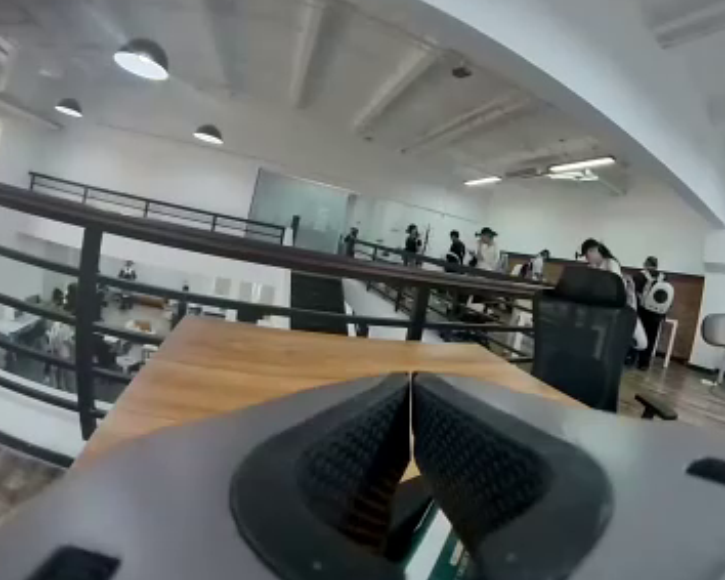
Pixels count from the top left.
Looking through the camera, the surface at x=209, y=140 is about 5030 mm away.
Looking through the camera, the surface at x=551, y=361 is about 1248 mm away.
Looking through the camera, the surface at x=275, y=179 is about 5921 mm away.
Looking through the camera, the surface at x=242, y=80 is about 4808 mm away.
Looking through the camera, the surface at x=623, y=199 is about 3953 mm away.
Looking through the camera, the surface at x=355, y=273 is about 1199 mm away.
